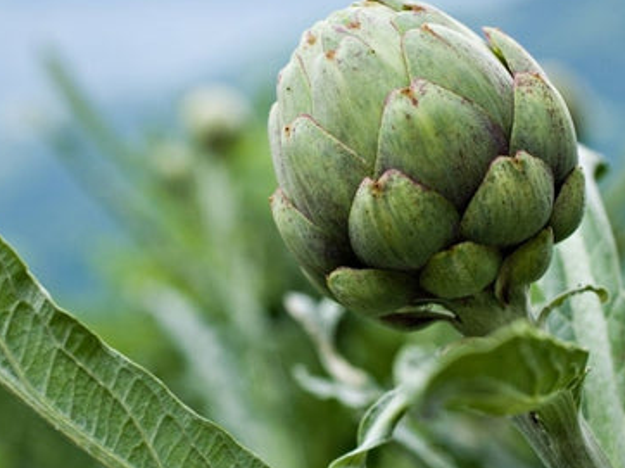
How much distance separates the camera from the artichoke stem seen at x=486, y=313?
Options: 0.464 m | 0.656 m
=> 0.464 m
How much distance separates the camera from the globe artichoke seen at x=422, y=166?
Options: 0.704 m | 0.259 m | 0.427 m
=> 0.427 m
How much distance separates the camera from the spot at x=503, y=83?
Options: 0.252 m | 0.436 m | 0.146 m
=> 0.436 m
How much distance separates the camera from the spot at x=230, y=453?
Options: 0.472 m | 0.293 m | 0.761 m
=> 0.472 m
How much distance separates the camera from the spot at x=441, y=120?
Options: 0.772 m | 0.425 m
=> 0.425 m
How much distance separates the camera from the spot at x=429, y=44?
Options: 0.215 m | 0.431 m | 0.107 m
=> 0.431 m
